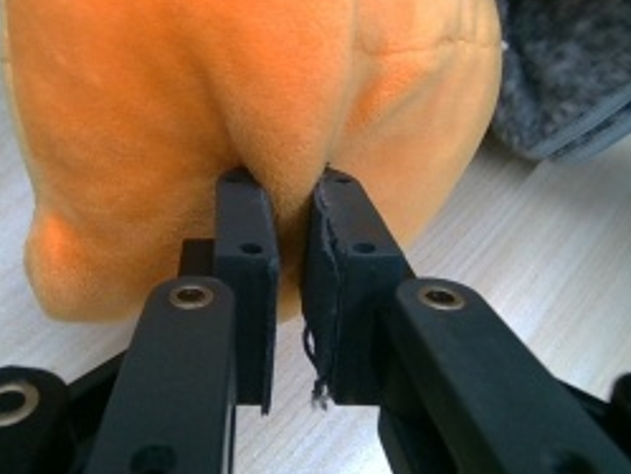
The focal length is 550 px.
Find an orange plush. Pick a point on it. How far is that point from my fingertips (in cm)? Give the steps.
Where the fingertips would meet: pixel (282, 221), depth ≈ 11.4 cm
Orange plush: pixel (206, 44), depth ≈ 10.7 cm
Ahead = object depth − fingertip depth = 10.7 − 11.4 = -0.7 cm
Right of the fingertips ≈ -1.5 cm
Down from the fingertips ≈ -3.5 cm
Distance = √(ahead² + right² + down²) = √((-0.7)² + (-1.5)² + (-3.5)²) = 3.9 cm
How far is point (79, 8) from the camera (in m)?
0.110
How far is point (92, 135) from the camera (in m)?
0.110
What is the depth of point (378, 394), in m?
0.080
